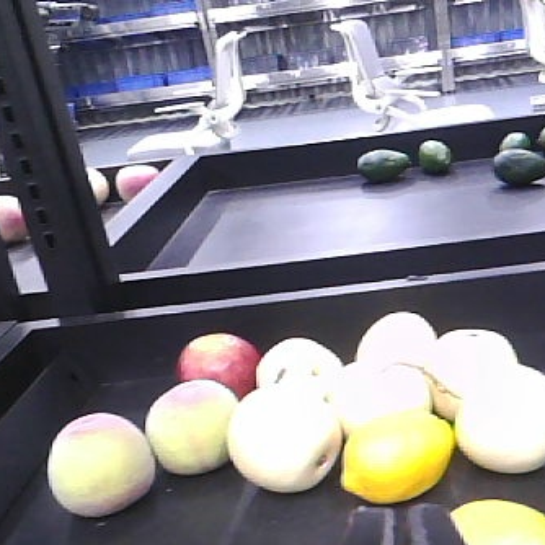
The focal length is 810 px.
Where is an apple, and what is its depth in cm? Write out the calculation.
Position in the image: (186, 423)
Edges: (180, 474), (196, 379)
Size in pixels = √((196 - 180)² + (474 - 379)²) = 96 px
Real size ≈ 8.1 cm
Distance = focal length × real size / size in pixels = 810 × 8.1 / 96 = 68.3 cm
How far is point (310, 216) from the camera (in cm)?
135.0
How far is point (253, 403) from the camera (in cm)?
61.2
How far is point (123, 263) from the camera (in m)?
1.10
